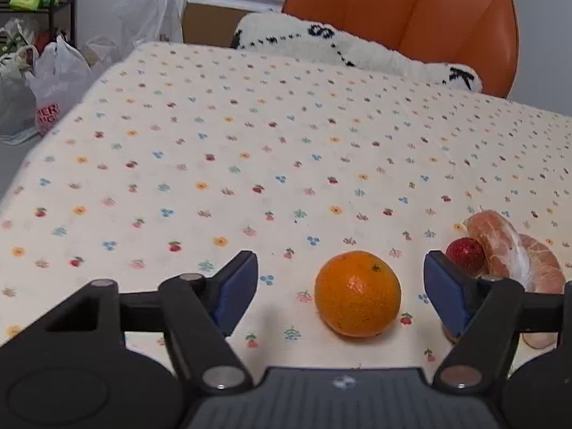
Query: Is the small orange fruit at 357,291 narrow enough to be grasped by fingers that can open only to 3.2 inches?
Result: Yes
Query: Taking the small orange fruit at 357,291 as the fixed target, in which direction, right or left, must the red fruit at 466,252 travel within the frame?
Result: Left
